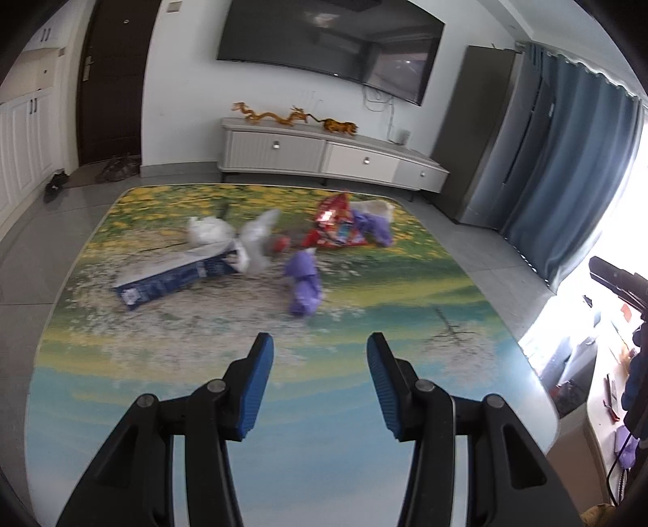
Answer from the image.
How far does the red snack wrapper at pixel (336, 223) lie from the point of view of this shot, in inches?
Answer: ~12.3 in.
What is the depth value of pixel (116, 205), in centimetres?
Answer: ~31.2 cm.
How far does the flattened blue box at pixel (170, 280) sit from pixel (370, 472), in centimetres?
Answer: ~24.0 cm.
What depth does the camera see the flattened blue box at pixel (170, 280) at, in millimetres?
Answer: ~207 mm.
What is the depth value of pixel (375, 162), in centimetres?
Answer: ~161.3 cm.
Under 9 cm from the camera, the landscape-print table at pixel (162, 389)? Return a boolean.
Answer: False
